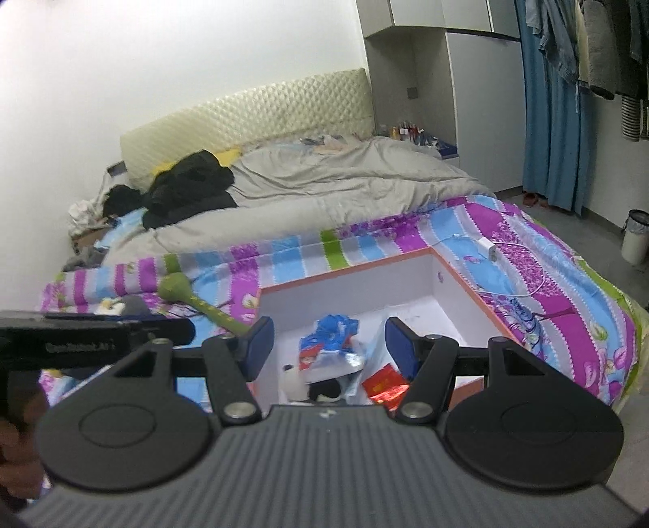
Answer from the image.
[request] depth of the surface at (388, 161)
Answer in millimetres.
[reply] About 1193mm.
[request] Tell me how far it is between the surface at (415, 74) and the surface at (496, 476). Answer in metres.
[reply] About 2.418m.
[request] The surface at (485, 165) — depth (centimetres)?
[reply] About 193.1cm.
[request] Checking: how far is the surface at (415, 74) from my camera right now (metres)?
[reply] About 1.928m.
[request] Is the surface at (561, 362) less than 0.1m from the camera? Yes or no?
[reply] No.
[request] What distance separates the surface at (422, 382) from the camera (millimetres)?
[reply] About 68mm.
